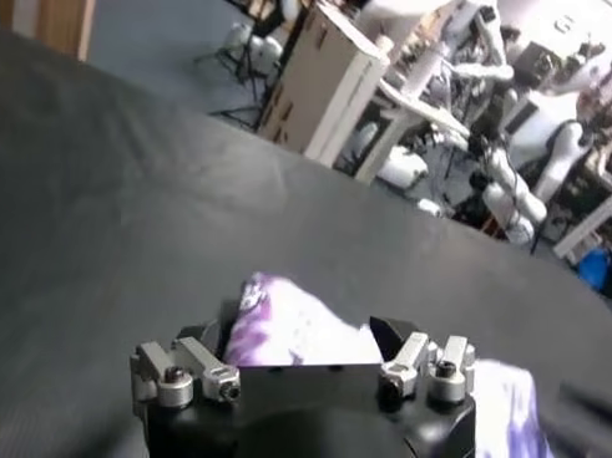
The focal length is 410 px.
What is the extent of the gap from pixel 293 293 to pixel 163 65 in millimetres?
2948

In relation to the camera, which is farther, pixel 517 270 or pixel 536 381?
pixel 517 270

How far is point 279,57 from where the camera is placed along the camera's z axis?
3220 millimetres

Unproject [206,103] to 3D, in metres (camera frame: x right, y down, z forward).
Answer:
(-0.661, -0.825, 2.660)

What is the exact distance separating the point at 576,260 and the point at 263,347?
420.3cm

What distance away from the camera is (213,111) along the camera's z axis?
2528 mm

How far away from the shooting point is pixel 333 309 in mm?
384

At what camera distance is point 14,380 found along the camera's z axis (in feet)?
0.672

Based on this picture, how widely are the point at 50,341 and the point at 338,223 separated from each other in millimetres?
346

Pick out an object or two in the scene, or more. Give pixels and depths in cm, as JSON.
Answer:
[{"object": "T-shirt", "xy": [283, 326], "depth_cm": 27.0}]

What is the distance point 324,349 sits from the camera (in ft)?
0.932

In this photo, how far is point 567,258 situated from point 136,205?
417.1cm

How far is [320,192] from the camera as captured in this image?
552mm

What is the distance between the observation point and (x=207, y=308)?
309mm

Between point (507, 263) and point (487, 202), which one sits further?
point (487, 202)

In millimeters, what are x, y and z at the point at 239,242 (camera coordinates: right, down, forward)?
(-64, 12, 387)

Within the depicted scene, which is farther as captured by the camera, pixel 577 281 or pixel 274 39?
pixel 274 39

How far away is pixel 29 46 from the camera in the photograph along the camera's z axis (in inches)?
18.19
